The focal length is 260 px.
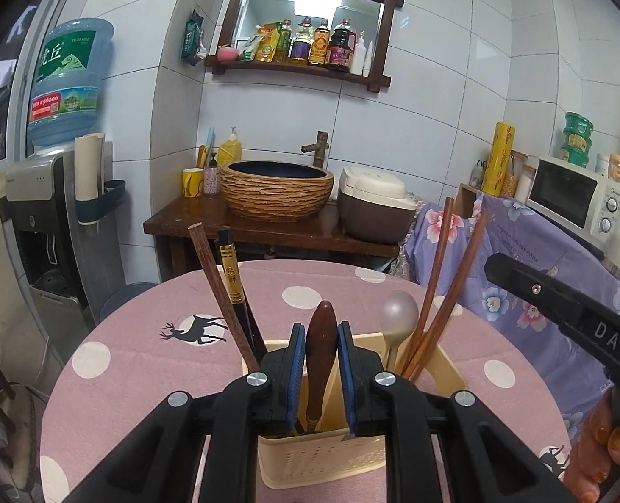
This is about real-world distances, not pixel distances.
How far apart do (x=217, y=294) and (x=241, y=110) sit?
1.074 metres

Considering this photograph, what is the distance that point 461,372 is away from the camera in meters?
0.328

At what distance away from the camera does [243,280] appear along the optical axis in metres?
0.486

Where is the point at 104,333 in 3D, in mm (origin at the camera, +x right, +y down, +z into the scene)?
(-320, 120, 294)

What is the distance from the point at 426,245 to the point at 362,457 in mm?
700

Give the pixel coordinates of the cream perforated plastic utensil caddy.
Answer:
(321, 462)

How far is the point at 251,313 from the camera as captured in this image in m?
0.148

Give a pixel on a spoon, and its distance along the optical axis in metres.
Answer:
[321, 360], 0.116 metres

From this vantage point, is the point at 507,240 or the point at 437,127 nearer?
the point at 507,240

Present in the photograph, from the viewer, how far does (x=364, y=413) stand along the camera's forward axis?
6.2 cm

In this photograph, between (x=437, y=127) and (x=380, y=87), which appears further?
(x=437, y=127)

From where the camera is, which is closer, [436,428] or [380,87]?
[436,428]

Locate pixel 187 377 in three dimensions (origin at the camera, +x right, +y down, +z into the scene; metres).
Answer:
(-0.156, 0.156, 0.273)

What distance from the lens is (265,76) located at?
0.903 metres

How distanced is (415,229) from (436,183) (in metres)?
0.527

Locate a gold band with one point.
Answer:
(232,275)

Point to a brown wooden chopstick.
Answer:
(213,284)

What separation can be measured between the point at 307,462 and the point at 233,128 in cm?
109.1

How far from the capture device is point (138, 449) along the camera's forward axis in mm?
41

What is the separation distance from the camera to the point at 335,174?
1.113 meters

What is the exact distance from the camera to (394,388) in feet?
0.221
